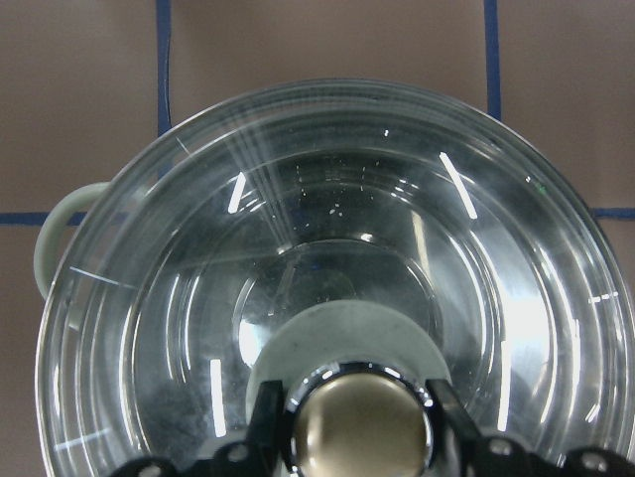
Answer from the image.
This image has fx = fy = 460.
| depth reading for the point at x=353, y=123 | 20.9 cm |
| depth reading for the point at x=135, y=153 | 33.6 cm |
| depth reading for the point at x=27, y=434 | 33.4 cm |
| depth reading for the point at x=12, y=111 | 33.2 cm |
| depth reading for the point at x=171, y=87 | 33.7 cm |
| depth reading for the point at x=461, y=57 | 34.4 cm |
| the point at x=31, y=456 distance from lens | 33.5 cm |
